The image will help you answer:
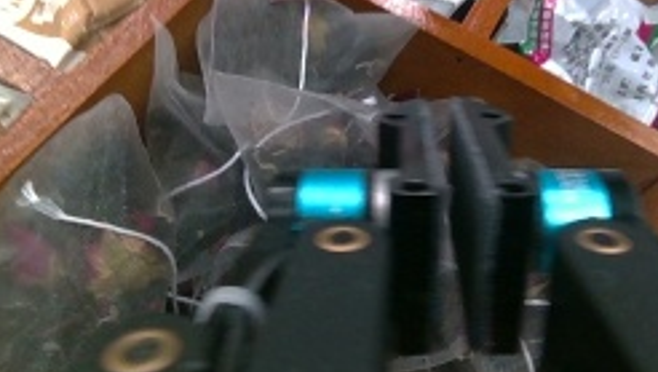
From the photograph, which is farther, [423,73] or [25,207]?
[423,73]

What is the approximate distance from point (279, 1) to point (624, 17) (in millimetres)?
98

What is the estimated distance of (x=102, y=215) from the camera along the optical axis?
0.112 m

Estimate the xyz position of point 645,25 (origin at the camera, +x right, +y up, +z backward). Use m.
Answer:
(0.094, 0.047, -0.160)

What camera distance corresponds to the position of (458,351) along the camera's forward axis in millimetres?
94

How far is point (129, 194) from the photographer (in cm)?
11.6

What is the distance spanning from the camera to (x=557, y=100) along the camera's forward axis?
134mm

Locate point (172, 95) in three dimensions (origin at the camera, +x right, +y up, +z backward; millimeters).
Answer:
(-33, 19, -125)

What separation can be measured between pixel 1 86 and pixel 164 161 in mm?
35

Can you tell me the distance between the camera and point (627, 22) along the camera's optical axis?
0.155m

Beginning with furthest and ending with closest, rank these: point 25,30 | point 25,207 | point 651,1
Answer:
point 651,1, point 25,30, point 25,207

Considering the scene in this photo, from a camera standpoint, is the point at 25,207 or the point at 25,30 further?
the point at 25,30

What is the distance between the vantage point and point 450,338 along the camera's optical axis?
0.295 feet

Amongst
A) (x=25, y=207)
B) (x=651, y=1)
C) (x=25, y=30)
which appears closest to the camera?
(x=25, y=207)

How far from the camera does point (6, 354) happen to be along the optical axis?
108 millimetres

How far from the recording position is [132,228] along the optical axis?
0.113 metres

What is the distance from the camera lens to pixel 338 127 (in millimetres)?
125

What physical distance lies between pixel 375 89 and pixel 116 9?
6.3 cm

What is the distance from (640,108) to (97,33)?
13.3 cm

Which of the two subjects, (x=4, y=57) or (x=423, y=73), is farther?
(x=423, y=73)

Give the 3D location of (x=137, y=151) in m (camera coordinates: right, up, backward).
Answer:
(-0.038, 0.007, -0.120)

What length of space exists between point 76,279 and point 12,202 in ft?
0.061
